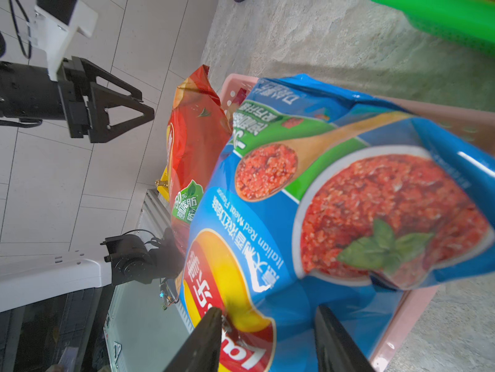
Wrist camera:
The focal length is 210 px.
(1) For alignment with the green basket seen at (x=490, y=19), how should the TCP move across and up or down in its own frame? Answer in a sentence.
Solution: It's 5.4 inches to the right and 4.8 inches up.
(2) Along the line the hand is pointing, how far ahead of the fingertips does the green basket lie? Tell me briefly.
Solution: 4.0 inches ahead.
